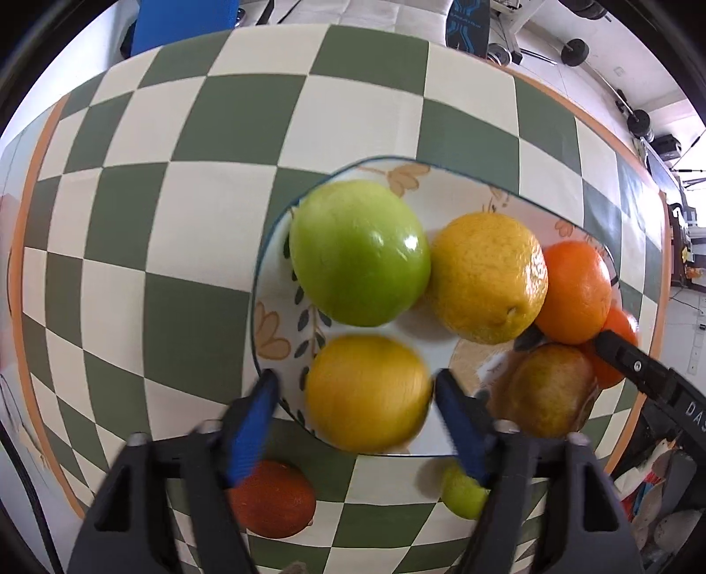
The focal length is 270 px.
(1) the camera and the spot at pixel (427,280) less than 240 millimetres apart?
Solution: Yes.
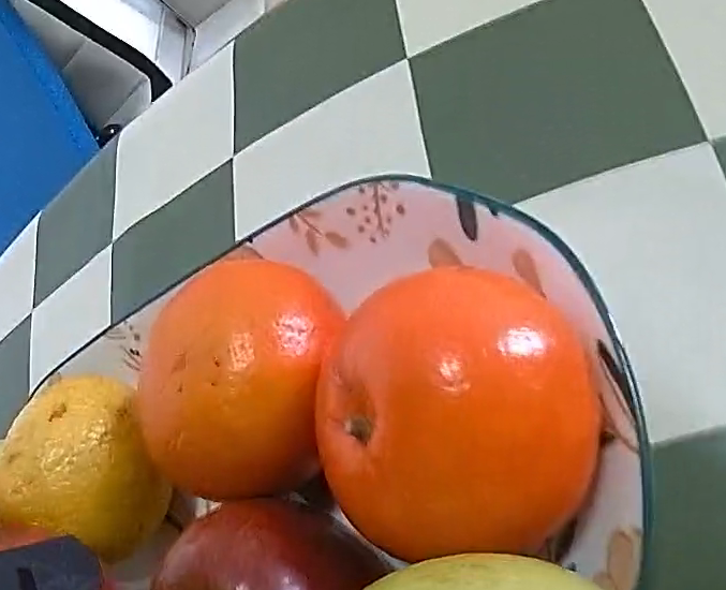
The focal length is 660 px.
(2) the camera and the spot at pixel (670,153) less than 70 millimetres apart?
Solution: No.
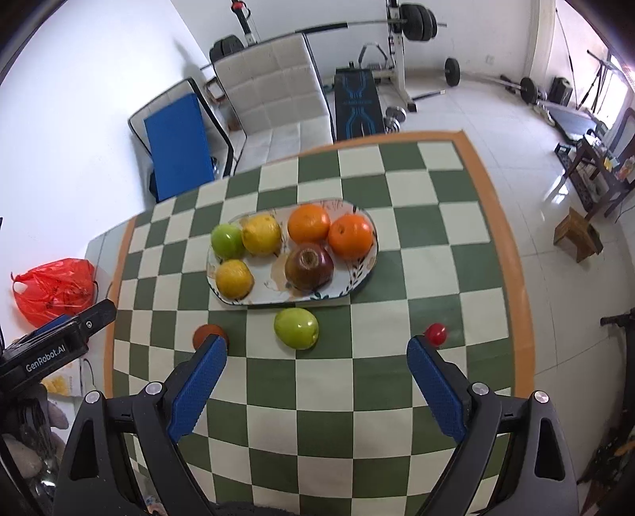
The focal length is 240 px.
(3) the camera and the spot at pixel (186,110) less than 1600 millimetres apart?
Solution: Yes.
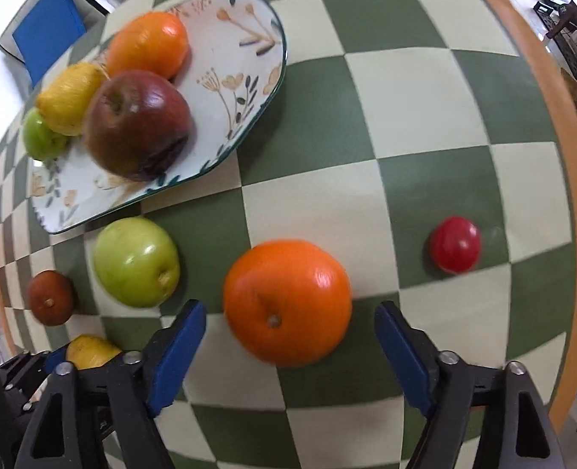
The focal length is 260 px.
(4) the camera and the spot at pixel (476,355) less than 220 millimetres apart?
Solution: Yes.
